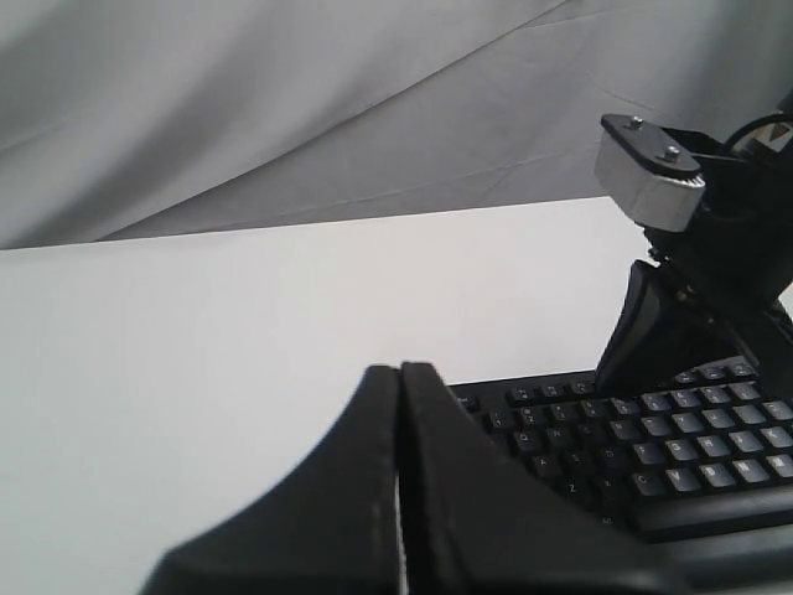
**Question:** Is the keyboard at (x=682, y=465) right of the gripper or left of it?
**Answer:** Right

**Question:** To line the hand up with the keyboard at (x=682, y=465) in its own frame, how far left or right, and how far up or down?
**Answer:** 6.1 inches to the right, 5.7 inches down

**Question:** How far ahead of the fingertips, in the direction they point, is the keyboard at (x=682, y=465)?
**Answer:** 6.9 inches

